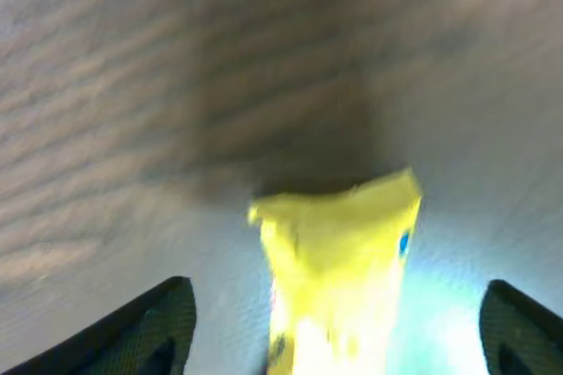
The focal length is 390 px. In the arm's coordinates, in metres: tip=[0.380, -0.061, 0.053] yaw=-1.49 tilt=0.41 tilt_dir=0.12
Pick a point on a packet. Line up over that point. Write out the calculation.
Packet: pixel (338, 250)
Where the gripper would land: (335, 253)
Error right in the image ≈ 0.001 m
Error up in the image ≈ 0.001 m
Image right, in the arm's axes = (cos(yaw), sin(yaw)) = (cos(-1.49), sin(-1.49)) = (0.081, -0.997)
Image up, in the arm's axes = (-sin(yaw), cos(yaw)) = (0.997, 0.081)
Move = error right · image right + error up · image up = 0.001 · (0.081, -0.997) + 0.001 · (0.997, 0.081) = (0.001, -0.001) m
Goal = tip + move = (0.380, -0.061) + (0.001, -0.001) = (0.381, -0.062) m
Distance to move = √(0.001² + (-0.001)²) = 0.001 m
Lined up to begin with (within 0.02 m)? 0.001 < 0.02, so yes
